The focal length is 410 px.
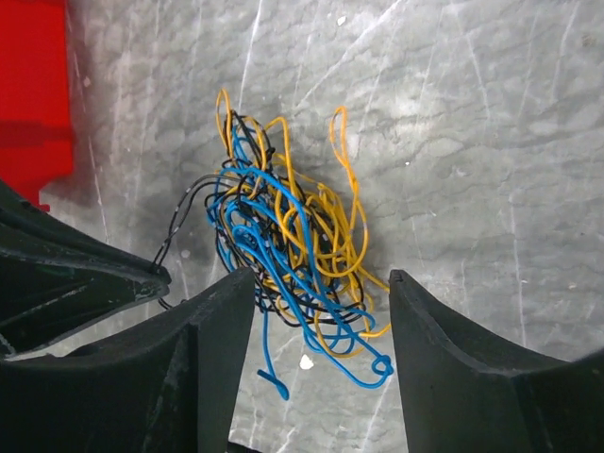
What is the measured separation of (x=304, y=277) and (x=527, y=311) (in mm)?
100

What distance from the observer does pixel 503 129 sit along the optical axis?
0.16 m

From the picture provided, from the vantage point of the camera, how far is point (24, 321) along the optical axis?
22.0 centimetres

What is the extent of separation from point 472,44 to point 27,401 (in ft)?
0.58

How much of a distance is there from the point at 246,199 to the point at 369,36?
95 mm

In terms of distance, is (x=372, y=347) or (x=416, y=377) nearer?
(x=416, y=377)

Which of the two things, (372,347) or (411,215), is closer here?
(411,215)

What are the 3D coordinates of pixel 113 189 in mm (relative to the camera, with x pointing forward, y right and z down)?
(306, -135, -27)

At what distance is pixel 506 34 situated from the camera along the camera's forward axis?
152 mm

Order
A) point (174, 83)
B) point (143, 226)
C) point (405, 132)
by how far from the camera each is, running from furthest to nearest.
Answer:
1. point (143, 226)
2. point (174, 83)
3. point (405, 132)

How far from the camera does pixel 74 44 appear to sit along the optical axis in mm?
300

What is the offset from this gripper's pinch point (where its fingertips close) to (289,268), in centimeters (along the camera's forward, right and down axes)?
(4.4, -1.2, 0.2)

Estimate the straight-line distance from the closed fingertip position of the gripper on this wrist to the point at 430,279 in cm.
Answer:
6.6

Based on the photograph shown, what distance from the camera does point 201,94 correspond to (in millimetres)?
243

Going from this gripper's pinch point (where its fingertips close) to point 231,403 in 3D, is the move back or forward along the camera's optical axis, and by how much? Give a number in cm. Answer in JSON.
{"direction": "back", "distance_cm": 2.9}

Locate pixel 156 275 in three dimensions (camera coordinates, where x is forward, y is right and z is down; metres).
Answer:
(0.243, -0.083, 0.028)

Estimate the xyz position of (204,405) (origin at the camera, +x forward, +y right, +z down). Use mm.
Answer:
(96, -22, 41)

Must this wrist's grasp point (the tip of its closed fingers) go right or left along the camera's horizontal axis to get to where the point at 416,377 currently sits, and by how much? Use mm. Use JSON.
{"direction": "right", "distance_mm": 21}

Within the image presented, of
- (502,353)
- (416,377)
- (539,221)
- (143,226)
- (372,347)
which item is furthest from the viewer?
(143,226)

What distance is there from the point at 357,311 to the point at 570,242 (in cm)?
10.0

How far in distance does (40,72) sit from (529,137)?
0.31 m

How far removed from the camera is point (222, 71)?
0.760 ft

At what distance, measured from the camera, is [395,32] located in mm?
175

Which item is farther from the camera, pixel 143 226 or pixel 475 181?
pixel 143 226

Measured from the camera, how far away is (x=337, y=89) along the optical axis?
19.5 centimetres

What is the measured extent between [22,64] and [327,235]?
0.24 metres

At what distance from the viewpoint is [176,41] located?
24.6 cm
